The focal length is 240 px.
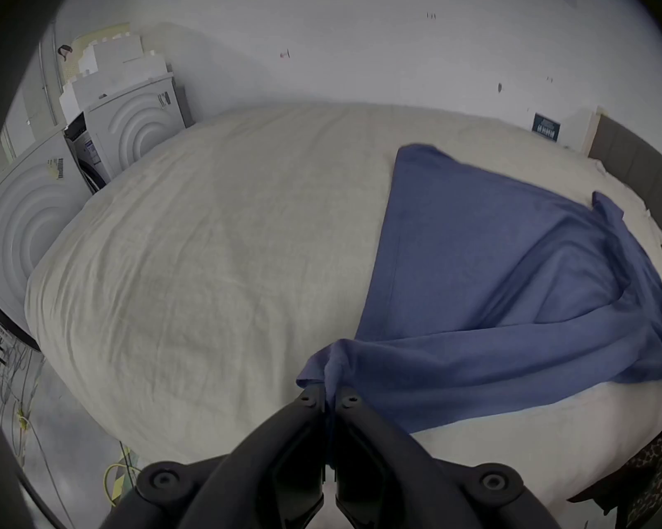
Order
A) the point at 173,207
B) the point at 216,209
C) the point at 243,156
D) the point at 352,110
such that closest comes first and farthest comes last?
the point at 216,209
the point at 173,207
the point at 243,156
the point at 352,110

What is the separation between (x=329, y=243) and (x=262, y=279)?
75 mm

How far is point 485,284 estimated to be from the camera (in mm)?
181

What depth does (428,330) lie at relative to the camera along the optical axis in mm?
158

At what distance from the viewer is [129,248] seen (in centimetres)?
26.3

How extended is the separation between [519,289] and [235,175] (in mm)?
421

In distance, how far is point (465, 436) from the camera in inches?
4.33

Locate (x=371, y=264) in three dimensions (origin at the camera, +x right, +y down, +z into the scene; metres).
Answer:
(0.037, 0.000, 0.210)

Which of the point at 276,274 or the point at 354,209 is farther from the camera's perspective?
the point at 354,209

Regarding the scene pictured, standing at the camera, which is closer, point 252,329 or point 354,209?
point 252,329

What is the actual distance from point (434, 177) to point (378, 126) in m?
0.29

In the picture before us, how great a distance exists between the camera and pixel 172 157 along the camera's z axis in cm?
52.5

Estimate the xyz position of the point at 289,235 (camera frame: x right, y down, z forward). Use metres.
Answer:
(-0.044, -0.031, 0.245)

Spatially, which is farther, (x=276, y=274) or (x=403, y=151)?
(x=403, y=151)

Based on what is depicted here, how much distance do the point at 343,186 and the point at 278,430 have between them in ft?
0.95

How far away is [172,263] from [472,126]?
0.86m

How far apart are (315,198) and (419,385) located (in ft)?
0.78

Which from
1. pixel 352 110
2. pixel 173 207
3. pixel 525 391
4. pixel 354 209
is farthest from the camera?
pixel 352 110

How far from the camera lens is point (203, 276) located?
216mm

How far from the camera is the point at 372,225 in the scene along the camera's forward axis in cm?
24.6

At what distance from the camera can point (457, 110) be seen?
2.740ft

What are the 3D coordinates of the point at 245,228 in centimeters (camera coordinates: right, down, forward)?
(-9.9, -4.3, 26.0)

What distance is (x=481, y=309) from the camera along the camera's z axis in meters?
0.17
